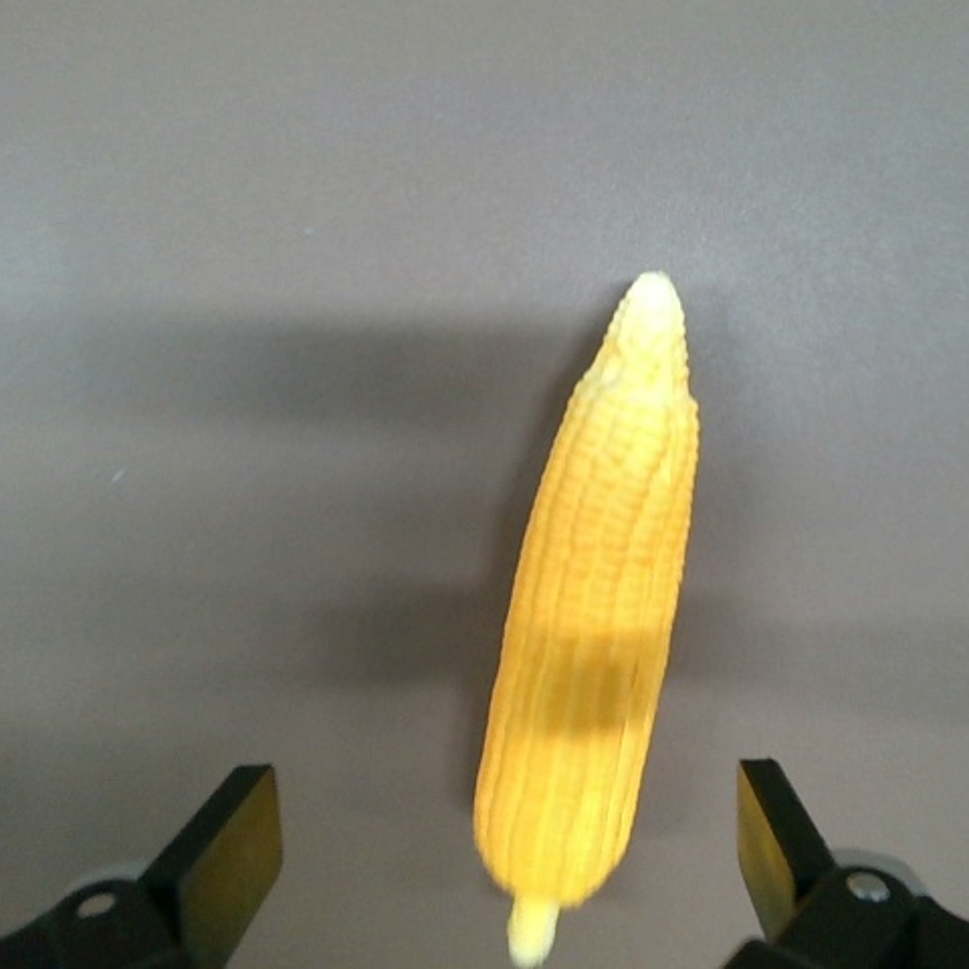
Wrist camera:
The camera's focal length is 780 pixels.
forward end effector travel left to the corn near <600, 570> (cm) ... 4.8
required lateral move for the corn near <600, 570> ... right
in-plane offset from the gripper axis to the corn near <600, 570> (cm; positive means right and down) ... (2.1, -3.3)
